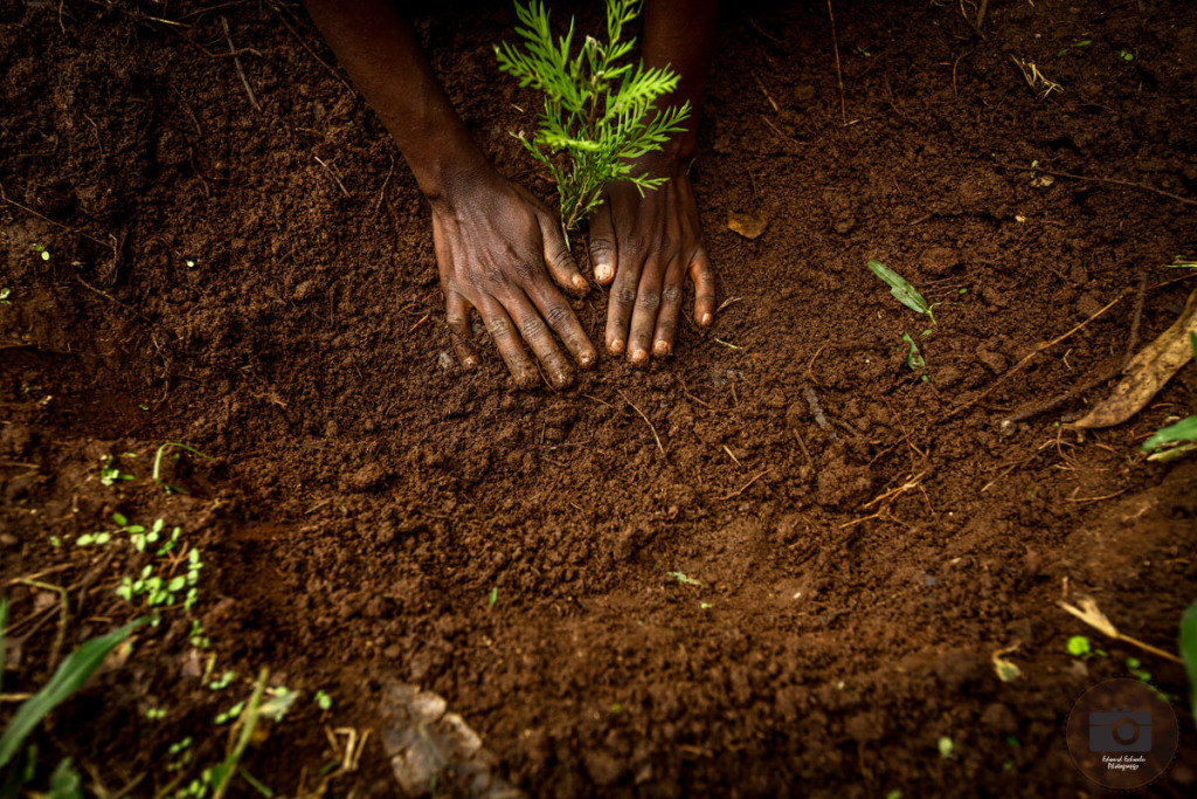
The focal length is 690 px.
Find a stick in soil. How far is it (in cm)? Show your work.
Position in the image: (1100, 377)
Opposite edges: (1003, 427), (1146, 296)
Size in pixels = sqrt((1146 - 1003)^2 + (427 - 296)^2) = 194 px
Physical size ≈ 15.2 cm
Depth = focal length * physical size / size in pixels = 690 * 15.2 / 194 = 54.1 cm
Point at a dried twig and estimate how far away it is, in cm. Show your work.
Position in the image: (240, 67)
Opposite edges: (220, 18), (258, 112)
Size in pixels = sqrt((258 - 220)^2 + (112 - 18)^2) = 101 px
Physical size ≈ 8.9 cm
Depth = focal length * physical size / size in pixels = 690 * 8.9 / 101 = 60.8 cm
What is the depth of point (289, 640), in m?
0.428
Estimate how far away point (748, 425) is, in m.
0.588
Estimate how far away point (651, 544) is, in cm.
54.1
